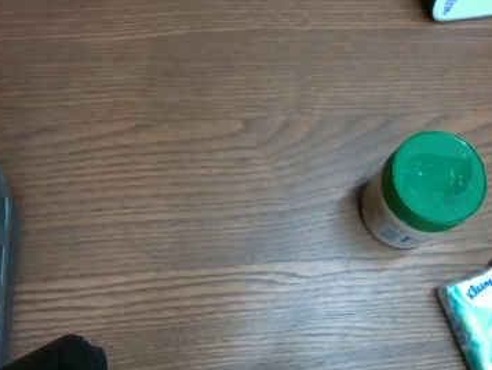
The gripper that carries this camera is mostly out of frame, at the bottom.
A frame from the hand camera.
Operator: In the direction the gripper is pointing, how far off is the green cap?
Robot: 200 millimeters
Operator: The distance from the gripper fingertips to the teal packet located at (484, 305) is what?
Robot: 268 millimeters
Operator: Is the green cap located at the right of the gripper, in this picture? Reply YES or NO.
Robot: YES
